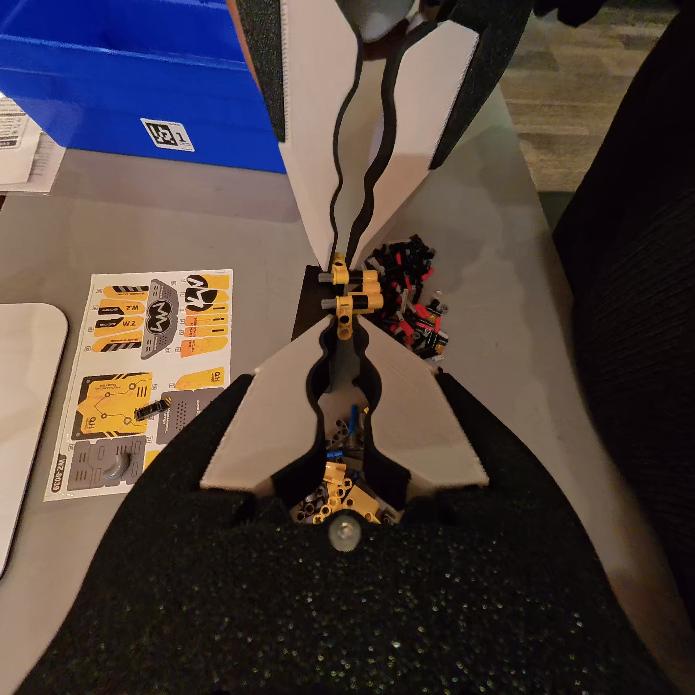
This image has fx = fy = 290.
The extra depth of the grey table at [188, 225] over the dark-clothed person at [639, 300] is 9.7 centimetres.
From the viewpoint of this photo, the blue bin at [131, 75] is 24.2 centimetres away.
Straight-line distance, the blue bin at [131, 75] to the dark-clothed person at [639, 300]: 43.2 centimetres.
In camera coordinates, the spot at pixel [482, 353] has a depth of 27.7 centimetres.
The spot at pixel [615, 244] sits 23.1 centimetres from the camera.
